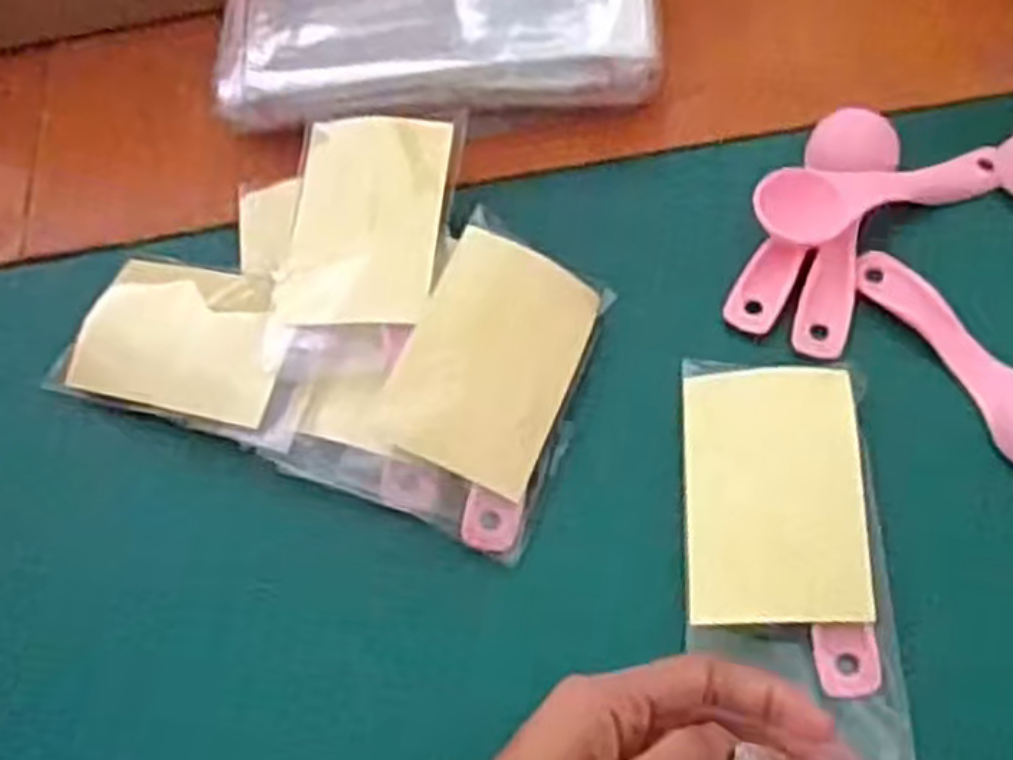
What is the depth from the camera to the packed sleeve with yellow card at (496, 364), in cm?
39.7
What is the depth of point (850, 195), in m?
0.416
